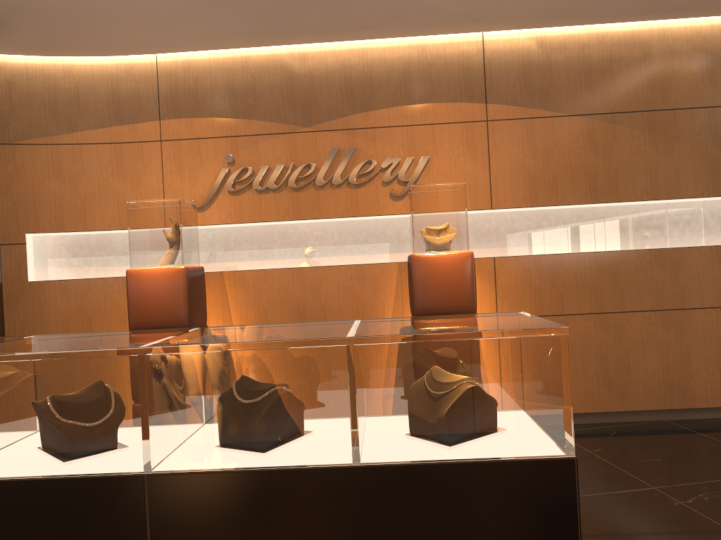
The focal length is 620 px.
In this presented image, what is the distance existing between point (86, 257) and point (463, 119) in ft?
11.2

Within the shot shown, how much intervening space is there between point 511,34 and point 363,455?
443 centimetres

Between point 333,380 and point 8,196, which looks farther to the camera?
point 8,196

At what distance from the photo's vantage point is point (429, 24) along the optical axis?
16.2 ft

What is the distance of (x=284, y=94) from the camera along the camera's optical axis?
532 cm

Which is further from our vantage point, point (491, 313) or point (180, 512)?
point (491, 313)

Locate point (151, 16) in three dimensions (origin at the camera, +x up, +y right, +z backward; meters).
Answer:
(1.83, -1.50, -4.50)

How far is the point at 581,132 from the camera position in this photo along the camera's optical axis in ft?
17.1

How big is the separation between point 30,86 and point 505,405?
5.07 m

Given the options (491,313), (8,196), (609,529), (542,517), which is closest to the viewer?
(542,517)

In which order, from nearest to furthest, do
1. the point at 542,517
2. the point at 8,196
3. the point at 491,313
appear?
the point at 542,517 < the point at 491,313 < the point at 8,196

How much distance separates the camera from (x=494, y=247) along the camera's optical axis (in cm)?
526

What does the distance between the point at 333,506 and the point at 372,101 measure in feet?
13.4

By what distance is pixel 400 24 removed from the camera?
16.1ft

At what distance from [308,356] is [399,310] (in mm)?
3506

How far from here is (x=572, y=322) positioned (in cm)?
523

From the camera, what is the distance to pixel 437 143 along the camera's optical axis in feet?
17.3

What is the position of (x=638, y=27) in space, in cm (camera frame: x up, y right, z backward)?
(202, 231, -519)

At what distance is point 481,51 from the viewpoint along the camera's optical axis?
17.2 feet

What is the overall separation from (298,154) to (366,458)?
3862 millimetres

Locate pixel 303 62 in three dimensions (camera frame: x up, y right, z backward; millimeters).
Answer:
(1762, -488, -5307)

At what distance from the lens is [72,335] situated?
234 cm

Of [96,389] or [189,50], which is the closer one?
[96,389]
